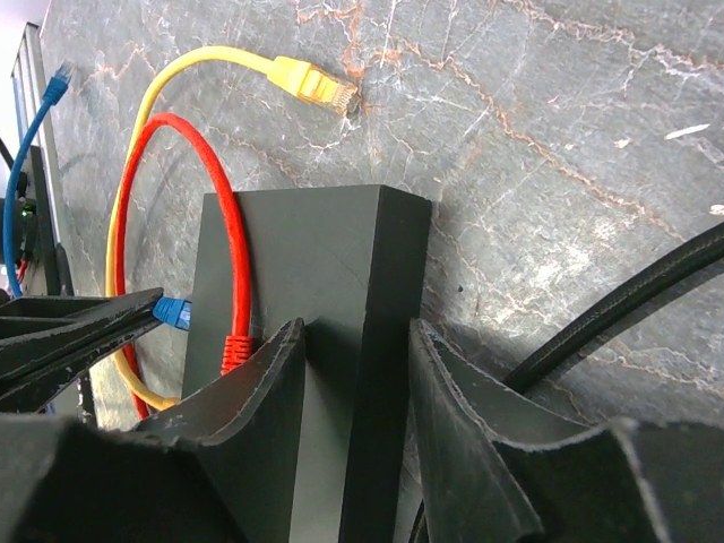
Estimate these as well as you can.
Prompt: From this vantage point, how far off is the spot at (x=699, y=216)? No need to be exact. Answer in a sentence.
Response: It's roughly 11 centimetres from the lens.

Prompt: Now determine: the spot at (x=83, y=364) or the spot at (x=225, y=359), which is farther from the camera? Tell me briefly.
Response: Probably the spot at (x=83, y=364).

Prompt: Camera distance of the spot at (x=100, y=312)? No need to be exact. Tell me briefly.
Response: 24 centimetres from the camera.

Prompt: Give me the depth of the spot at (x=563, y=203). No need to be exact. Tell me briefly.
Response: About 13 centimetres.

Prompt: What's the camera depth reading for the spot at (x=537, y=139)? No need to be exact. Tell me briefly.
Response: Roughly 13 centimetres.

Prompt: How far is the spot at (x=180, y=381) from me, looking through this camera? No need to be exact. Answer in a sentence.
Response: The depth is 26 centimetres.

